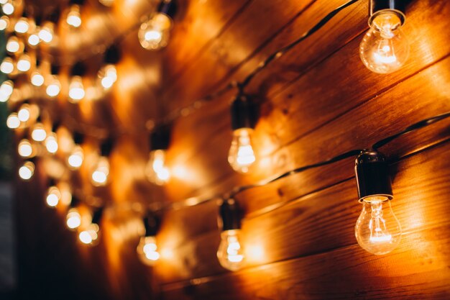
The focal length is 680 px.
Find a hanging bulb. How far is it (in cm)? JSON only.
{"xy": [375, 205], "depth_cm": 74.0}
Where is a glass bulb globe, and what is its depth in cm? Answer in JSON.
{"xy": [384, 44], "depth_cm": 72.1}
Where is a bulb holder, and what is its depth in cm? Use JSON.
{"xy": [372, 175], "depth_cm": 72.9}
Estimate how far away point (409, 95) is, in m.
0.77
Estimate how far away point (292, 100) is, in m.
0.95
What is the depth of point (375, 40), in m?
0.72
